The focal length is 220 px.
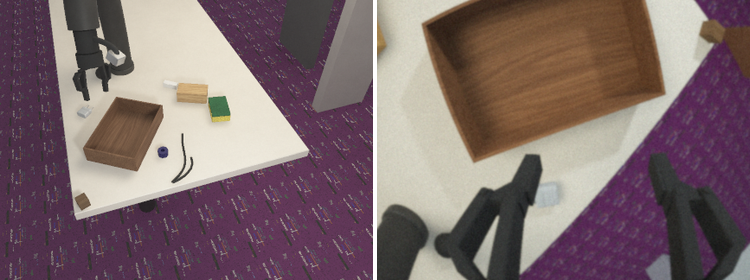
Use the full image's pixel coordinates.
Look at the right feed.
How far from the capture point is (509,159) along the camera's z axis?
0.896ft

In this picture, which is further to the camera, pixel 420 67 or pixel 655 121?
pixel 655 121

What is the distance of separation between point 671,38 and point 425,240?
48.5 cm

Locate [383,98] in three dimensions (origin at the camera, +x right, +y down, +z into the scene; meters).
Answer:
(-0.245, -0.052, 0.216)

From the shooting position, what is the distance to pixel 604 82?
0.254 m

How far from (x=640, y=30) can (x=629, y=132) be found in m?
0.137

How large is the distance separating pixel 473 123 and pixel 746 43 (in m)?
1.699

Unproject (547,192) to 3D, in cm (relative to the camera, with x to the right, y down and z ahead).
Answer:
(-2.2, 7.0, 28.1)

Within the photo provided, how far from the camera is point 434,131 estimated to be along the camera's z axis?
0.802ft

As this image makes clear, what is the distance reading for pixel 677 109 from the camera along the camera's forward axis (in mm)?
1325

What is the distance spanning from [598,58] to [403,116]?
26.3 centimetres

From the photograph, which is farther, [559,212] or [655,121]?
[559,212]

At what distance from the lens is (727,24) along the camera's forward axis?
1.148m

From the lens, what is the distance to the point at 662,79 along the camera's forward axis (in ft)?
0.698

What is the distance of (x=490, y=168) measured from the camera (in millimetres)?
273

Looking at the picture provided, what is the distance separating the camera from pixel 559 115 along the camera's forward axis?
0.254m

